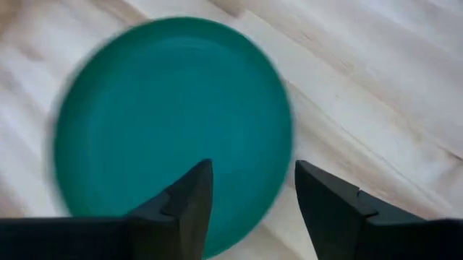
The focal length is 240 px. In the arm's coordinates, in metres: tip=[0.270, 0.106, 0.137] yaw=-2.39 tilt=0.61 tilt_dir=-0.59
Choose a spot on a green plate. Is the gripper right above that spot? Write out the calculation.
Green plate: pixel (176, 100)
Going straight down, the gripper lands at: (267, 178)
Error right in the image ≈ -0.103 m
Error up in the image ≈ 0.089 m
Image right, in the arm's axes = (cos(yaw), sin(yaw)) = (cos(-2.39), sin(-2.39)) = (-0.731, -0.683)
Image up, in the arm's axes = (-sin(yaw), cos(yaw)) = (0.683, -0.731)
Move = error right · image right + error up · image up = -0.103 · (-0.731, -0.683) + 0.089 · (0.683, -0.731) = (0.136, 0.005) m
Goal = tip + move = (0.270, 0.106) + (0.136, 0.005) = (0.406, 0.111) m
Length of the move = √(0.136² + 0.005²) = 0.136 m
Lined up (within 0.02 m)? 0.136 ≥ 0.02, so no
